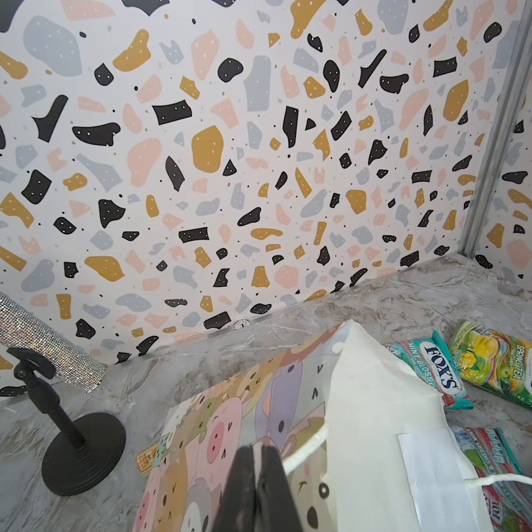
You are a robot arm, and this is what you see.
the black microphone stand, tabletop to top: 8 inches
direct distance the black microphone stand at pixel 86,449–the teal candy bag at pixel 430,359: 21 inches
